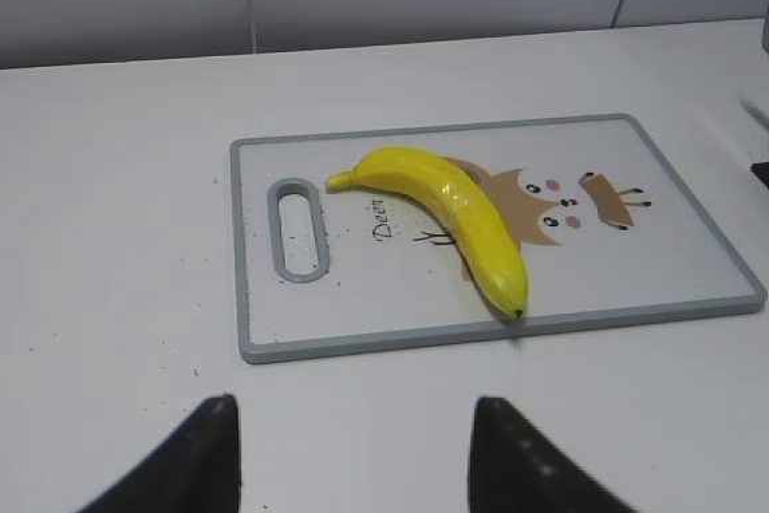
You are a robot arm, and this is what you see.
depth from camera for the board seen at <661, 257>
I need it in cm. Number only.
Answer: 48.4
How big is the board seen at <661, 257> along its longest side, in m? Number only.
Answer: 0.364
